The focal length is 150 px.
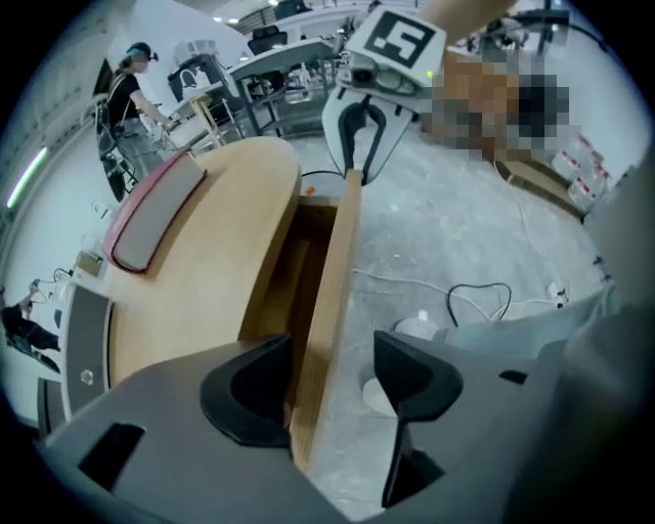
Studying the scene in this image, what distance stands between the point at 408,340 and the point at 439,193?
0.90 meters

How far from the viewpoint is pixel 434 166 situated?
0.79 m

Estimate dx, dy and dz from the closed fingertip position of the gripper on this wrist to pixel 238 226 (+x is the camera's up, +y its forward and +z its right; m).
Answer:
(0.081, 0.007, -0.086)

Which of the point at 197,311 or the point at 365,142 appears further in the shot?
the point at 365,142

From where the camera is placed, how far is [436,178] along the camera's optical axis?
737 mm

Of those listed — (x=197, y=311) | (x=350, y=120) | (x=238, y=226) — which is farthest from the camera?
(x=350, y=120)

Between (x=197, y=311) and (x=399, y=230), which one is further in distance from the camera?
(x=399, y=230)

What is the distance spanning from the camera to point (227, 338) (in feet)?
0.25

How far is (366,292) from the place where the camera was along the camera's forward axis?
0.52 meters

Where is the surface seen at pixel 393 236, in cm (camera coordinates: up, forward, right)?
(9.4, 60.3, 25.4)

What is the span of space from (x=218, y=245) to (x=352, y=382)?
0.51 meters

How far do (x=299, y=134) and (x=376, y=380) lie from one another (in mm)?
1882

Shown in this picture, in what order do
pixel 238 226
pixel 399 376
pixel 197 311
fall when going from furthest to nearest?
pixel 238 226
pixel 197 311
pixel 399 376

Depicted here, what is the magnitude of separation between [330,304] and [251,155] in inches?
9.06

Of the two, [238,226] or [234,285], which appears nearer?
[234,285]

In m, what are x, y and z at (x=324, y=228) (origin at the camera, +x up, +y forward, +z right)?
(0.040, 0.193, -0.008)

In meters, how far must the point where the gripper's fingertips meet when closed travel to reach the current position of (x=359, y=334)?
0.41

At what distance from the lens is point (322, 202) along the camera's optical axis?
6.47 inches

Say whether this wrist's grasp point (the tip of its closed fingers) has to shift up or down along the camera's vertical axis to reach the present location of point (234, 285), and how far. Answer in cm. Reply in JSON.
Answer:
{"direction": "up", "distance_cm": 3.6}

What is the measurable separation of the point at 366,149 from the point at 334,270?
1.19m

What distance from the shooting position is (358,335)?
1.518 feet

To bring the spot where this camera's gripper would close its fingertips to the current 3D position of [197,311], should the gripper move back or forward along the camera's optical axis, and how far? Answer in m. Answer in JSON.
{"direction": "back", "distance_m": 0.023}

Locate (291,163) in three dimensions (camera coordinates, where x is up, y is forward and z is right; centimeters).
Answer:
(10.7, 15.2, -4.5)

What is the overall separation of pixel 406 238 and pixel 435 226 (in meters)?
0.16

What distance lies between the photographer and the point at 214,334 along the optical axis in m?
0.08

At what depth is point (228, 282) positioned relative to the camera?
0.09 meters

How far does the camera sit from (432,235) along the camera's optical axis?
58.0 centimetres
